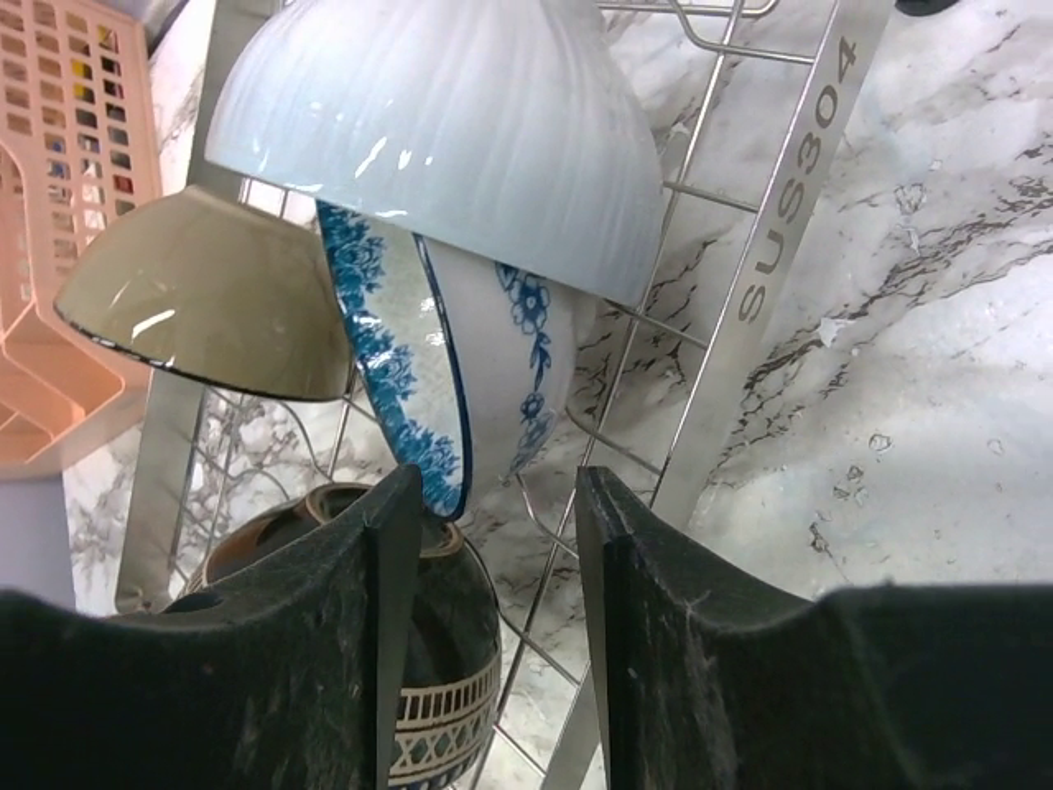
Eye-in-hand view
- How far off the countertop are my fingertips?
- Around 10.3 centimetres.
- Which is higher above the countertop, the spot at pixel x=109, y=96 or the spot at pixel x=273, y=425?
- The spot at pixel x=109, y=96.
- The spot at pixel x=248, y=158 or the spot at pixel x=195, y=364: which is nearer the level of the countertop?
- The spot at pixel x=195, y=364.
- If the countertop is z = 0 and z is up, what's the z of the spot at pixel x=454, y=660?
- Around 8.3 centimetres.
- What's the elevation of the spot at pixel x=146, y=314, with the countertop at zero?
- Around 12.7 centimetres.
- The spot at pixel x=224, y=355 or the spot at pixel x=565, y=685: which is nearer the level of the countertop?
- The spot at pixel x=565, y=685.
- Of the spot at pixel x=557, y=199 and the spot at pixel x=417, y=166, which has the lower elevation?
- The spot at pixel x=557, y=199.
